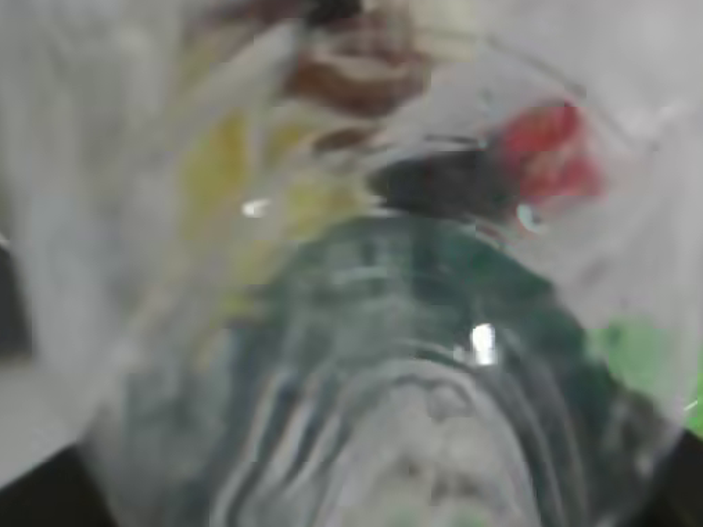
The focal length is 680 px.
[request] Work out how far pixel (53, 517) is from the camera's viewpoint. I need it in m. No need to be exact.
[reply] Roughly 0.07 metres.
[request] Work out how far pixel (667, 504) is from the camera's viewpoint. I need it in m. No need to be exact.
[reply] Roughly 0.07 metres.
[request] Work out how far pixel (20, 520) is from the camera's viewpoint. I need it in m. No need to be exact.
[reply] Roughly 0.07 metres.
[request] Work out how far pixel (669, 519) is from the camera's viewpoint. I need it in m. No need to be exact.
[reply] Roughly 0.07 metres.
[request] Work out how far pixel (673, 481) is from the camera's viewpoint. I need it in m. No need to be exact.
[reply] Roughly 0.07 metres.
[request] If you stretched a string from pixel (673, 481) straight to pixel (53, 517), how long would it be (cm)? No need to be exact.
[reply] It's about 6 centimetres.
